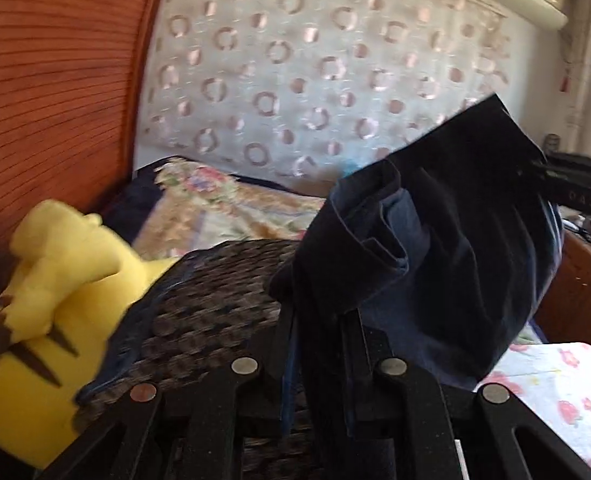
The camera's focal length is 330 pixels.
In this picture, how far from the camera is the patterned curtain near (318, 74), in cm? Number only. 167.6
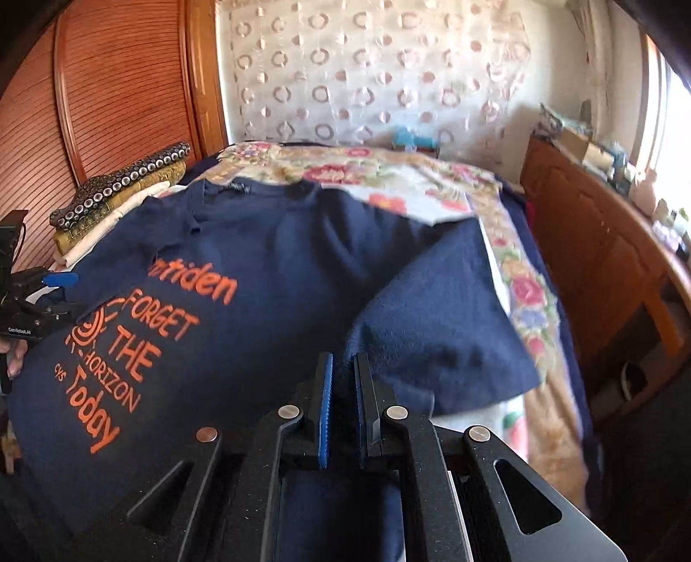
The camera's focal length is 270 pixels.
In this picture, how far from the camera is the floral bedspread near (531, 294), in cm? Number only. 52.5
